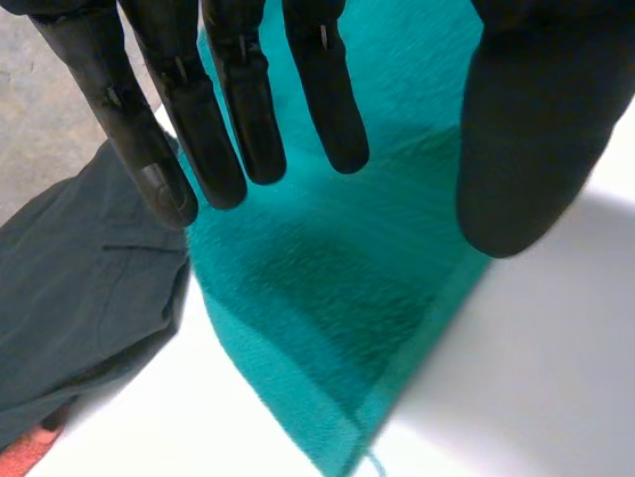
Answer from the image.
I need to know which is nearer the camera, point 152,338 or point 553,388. point 553,388
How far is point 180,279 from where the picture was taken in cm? approx. 25.7 centimetres
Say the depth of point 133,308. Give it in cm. approx. 23.6 centimetres
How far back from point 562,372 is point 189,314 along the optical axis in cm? approx. 11.4 centimetres
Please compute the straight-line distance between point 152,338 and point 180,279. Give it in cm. approx. 3.7 centimetres
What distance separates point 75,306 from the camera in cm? approx. 25.5 centimetres
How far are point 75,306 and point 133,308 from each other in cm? approx. 4.6 centimetres
